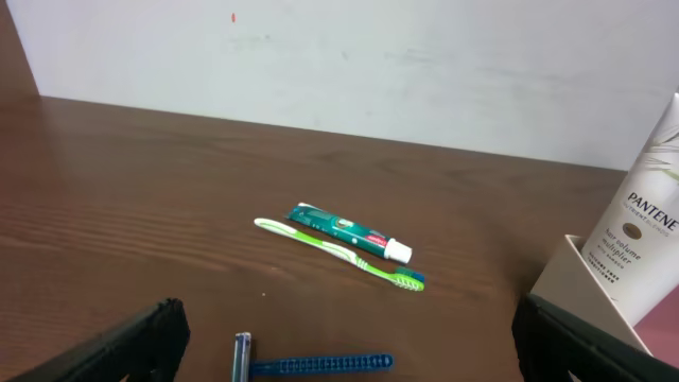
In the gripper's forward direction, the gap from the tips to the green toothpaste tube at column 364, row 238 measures 22 centimeters.
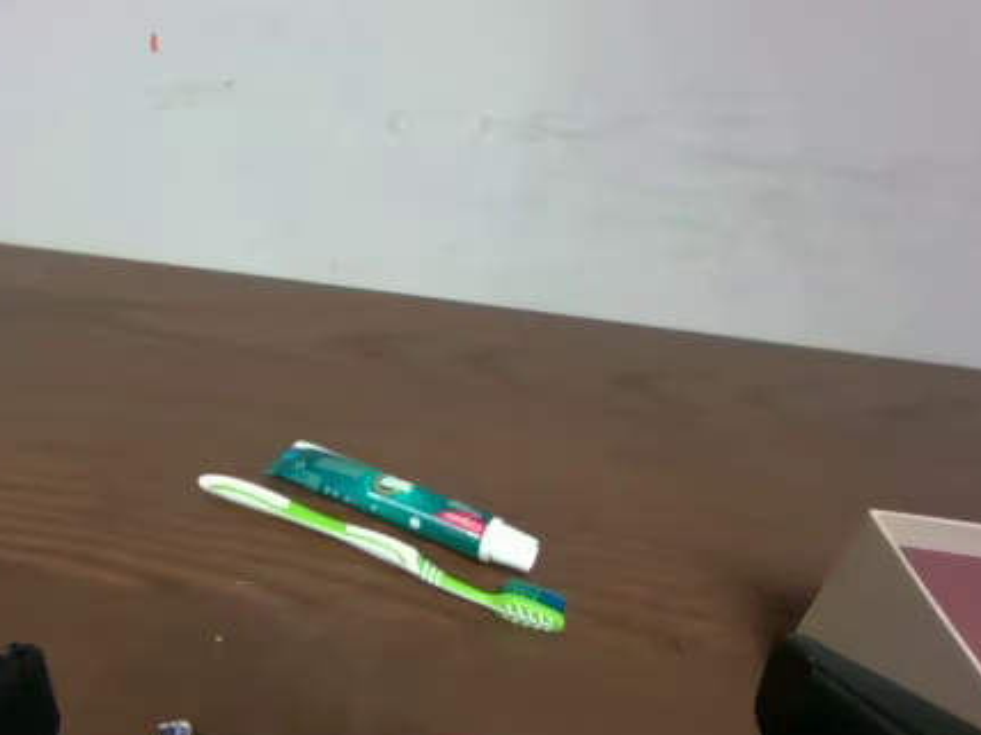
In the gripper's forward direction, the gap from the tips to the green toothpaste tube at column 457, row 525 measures 22 centimeters.
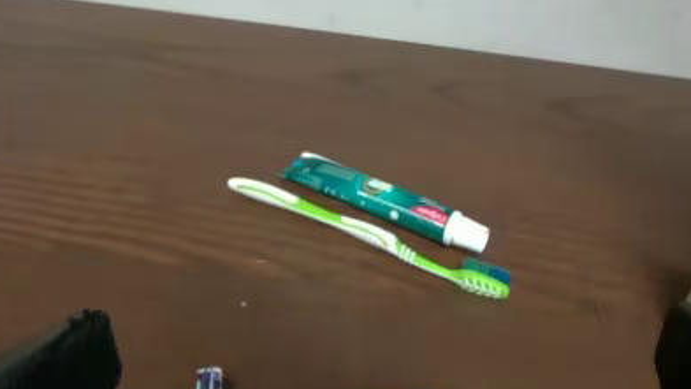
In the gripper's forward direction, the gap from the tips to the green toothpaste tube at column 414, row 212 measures 22 centimeters.
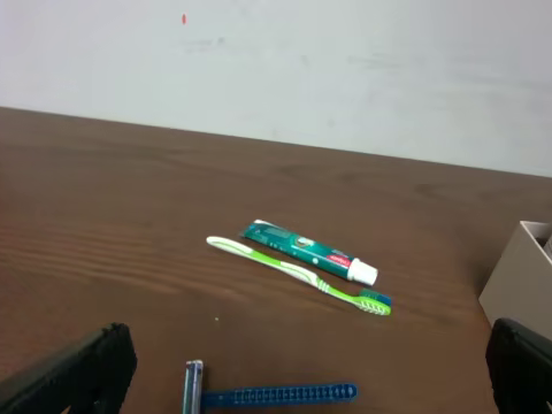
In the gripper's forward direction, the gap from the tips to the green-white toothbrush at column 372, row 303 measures 18 centimeters.
